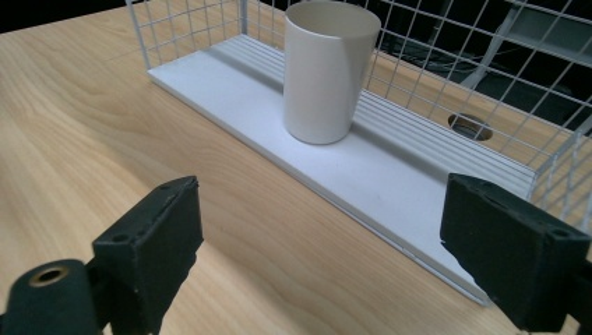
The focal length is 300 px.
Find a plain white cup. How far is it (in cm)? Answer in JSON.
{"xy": [328, 71], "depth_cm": 22.5}
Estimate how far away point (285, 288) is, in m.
0.206
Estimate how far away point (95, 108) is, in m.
0.318
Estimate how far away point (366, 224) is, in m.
0.239
